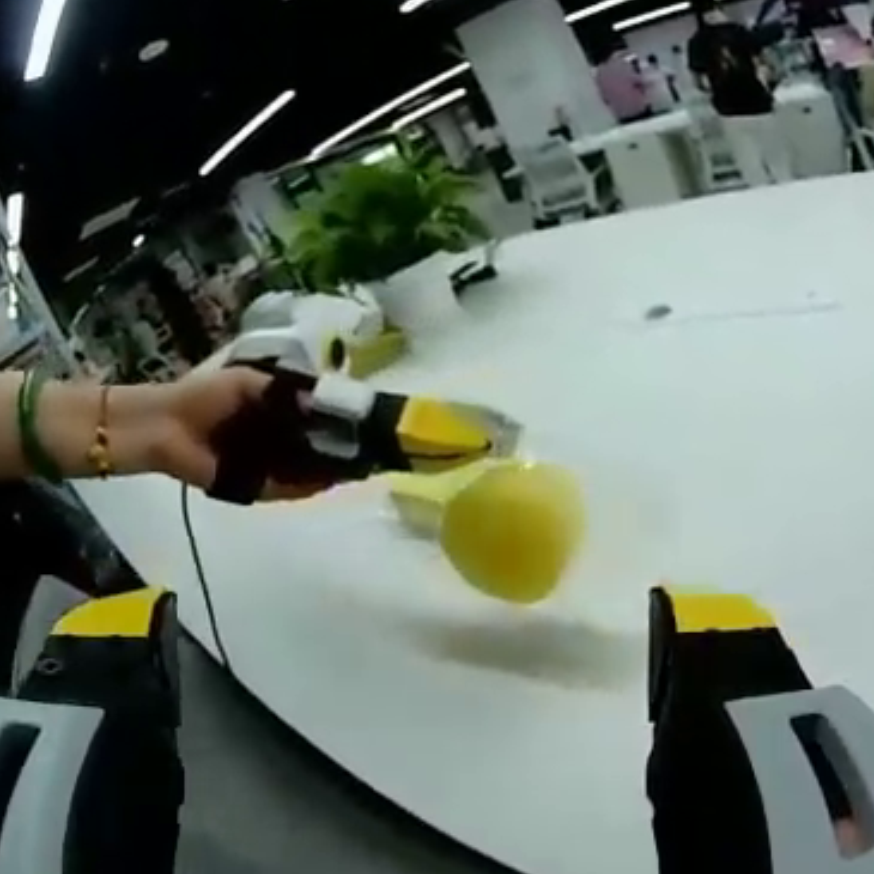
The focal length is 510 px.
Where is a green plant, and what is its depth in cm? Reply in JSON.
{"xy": [389, 214], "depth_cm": 81.3}
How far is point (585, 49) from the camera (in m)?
4.576
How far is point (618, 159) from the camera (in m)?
2.798
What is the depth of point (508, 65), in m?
4.576
